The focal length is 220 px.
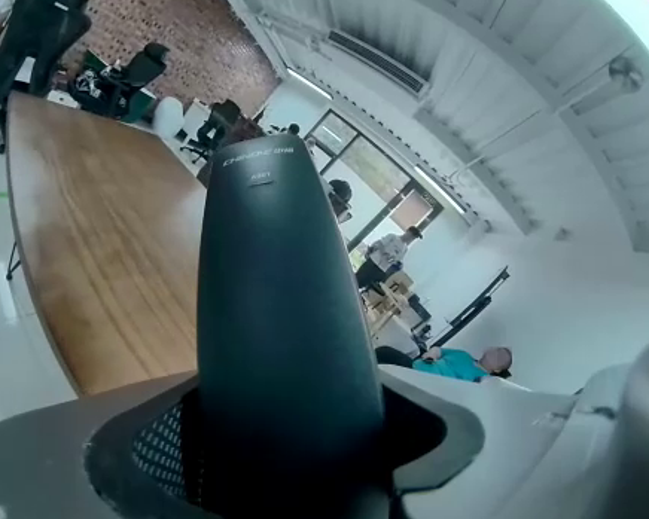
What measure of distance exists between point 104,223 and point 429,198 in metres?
4.707

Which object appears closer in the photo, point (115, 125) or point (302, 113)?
point (115, 125)

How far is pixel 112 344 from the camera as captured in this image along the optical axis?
0.153 metres

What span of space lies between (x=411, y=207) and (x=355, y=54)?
2921mm

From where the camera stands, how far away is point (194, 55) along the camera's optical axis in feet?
6.950

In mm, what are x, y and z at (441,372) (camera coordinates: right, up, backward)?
(804, -755, -1402)

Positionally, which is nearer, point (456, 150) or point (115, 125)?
point (115, 125)

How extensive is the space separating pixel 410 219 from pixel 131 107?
4780 mm

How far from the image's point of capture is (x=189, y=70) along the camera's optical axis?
2.256 m

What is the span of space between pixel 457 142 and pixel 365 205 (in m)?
2.099

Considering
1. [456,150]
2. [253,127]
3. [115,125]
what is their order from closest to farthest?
1. [115,125]
2. [253,127]
3. [456,150]

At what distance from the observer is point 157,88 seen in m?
2.065

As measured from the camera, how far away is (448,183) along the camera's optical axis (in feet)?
12.123

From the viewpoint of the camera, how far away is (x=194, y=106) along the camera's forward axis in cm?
273.1

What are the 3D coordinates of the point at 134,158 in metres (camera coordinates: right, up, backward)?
(-0.466, 0.256, -0.403)

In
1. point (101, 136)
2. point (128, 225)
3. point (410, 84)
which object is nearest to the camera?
point (128, 225)

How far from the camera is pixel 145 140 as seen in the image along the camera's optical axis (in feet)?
1.688

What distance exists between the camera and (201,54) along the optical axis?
218.4 centimetres

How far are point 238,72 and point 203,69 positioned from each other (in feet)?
2.421

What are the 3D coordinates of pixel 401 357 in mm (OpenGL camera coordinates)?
(576, -717, -1598)

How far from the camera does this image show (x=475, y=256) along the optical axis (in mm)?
3578

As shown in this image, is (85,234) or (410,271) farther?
(410,271)

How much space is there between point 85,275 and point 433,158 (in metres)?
4.153
